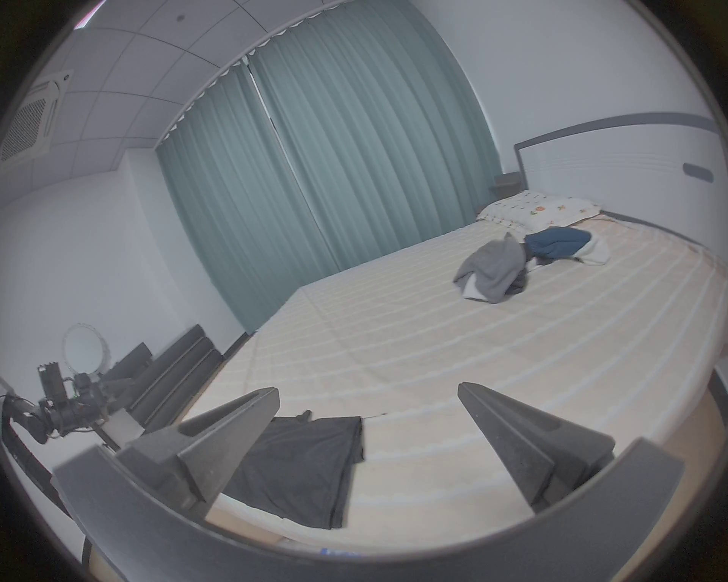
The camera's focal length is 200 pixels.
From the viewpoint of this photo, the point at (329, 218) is 5.4 feet away.
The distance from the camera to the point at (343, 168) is 4.8 feet.
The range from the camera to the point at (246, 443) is 0.2 feet.
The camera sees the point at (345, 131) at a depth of 4.3 feet.
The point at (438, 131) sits 4.1 feet from the camera.
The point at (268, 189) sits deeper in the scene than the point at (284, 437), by 4.0 feet.
